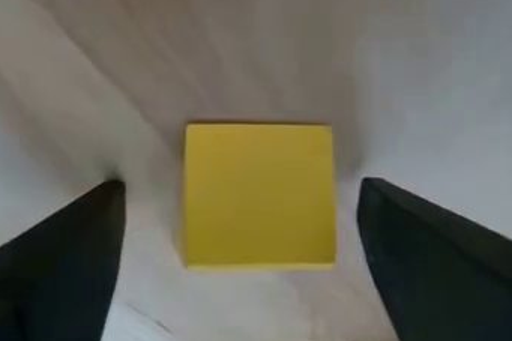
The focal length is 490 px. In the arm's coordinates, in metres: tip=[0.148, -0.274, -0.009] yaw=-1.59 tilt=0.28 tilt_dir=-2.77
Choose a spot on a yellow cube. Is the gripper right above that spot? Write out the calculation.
Yellow cube: pixel (259, 194)
Going straight down, the gripper lands at: (238, 201)
Error right in the picture ≈ 0.002 m
Error up in the picture ≈ 0.010 m
Picture right, in the arm's axes = (cos(yaw), sin(yaw)) = (cos(-1.59), sin(-1.59)) = (-0.019, -1.000)
Picture up, in the arm's axes = (-sin(yaw), cos(yaw)) = (1.000, -0.019)
Move = error right × picture right + error up × picture up = 0.002 × (-0.019, -1.000) + 0.010 × (1.000, -0.019) = (0.010, -0.002) m
New position = tip + move = (0.148, -0.274) + (0.010, -0.002) = (0.158, -0.276) m
Length of the move = √(0.010² + (-0.002)²) = 0.010 m
Lined up (within 0.02 m)? 0.010 < 0.02, so yes
